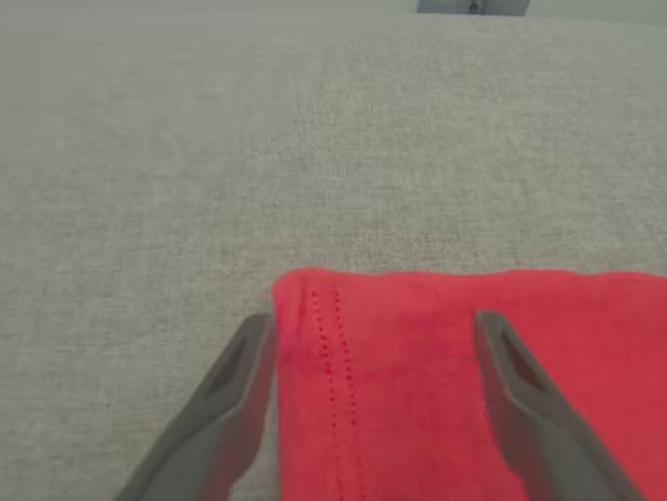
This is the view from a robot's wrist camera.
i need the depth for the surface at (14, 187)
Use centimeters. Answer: 16.5 centimeters
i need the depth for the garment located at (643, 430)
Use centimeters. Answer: 11.4 centimeters
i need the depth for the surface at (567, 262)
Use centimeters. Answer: 14.6 centimeters
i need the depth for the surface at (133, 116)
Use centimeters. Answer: 18.6 centimeters
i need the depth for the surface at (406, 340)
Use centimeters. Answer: 12.6 centimeters
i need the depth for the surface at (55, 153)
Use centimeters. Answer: 17.4 centimeters
